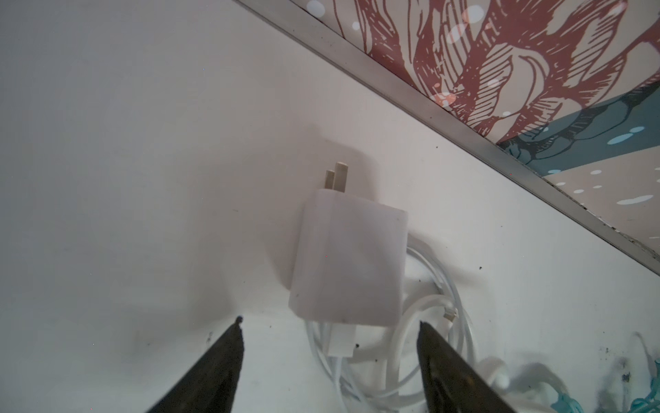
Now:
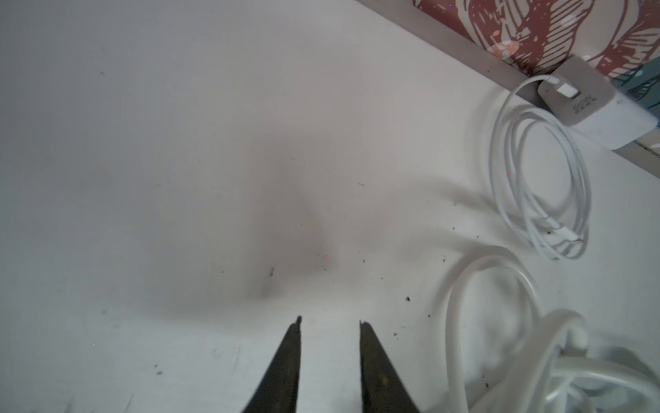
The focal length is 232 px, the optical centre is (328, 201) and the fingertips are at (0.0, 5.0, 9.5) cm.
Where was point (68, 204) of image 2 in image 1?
out of view
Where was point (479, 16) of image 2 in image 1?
[422, 70]
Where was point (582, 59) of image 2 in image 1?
[503, 115]
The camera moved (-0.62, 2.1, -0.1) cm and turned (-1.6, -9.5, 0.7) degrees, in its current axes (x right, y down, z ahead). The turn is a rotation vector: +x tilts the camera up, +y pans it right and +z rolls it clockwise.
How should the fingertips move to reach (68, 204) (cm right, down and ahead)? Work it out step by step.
Same point in image 1: out of view, so can't triangulate
Depth ≈ 9.2 cm
Right of the camera = (x - centre x) * depth / focal length = (68 - 328) * 9.2 / 232 = -10.3 cm
Down from the camera = (y - centre y) * depth / focal length = (204 - 201) * 9.2 / 232 = 0.1 cm
Offset = (right, down, depth) - fingertips = (-10.3, 0.1, 9.2) - (0.0, 5.0, 9.5) = (-10.3, -4.9, -0.3) cm
If I closed now, would that point be between the fingertips? no
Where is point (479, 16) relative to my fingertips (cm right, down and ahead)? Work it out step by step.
Same point in image 1: (422, 70)
Lens distortion: small, but non-square pixels can throw off triangulation
Depth ≈ 16.4 cm
Right of the camera ≈ 10.7 cm
Down from the camera ≈ -12.3 cm
Offset = (right, down, depth) - fingertips = (10.7, -12.3, 16.4) - (0.0, 5.0, 9.5) = (10.7, -17.3, 6.9) cm
If I closed now, would that point be between the fingertips? no
